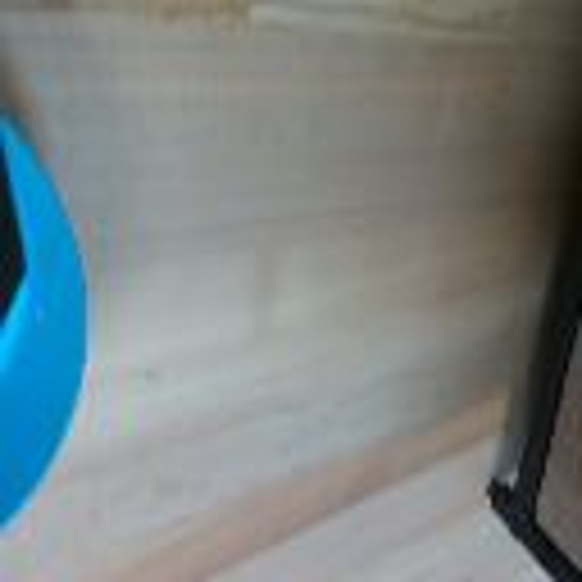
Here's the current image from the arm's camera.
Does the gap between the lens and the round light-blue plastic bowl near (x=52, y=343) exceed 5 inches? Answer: Yes
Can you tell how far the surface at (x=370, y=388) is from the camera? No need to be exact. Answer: Roughly 13 inches
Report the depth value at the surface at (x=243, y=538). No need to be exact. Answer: Roughly 12 inches
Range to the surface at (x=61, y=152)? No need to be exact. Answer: Roughly 8 inches
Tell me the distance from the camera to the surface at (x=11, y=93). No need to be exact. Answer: Roughly 7 inches
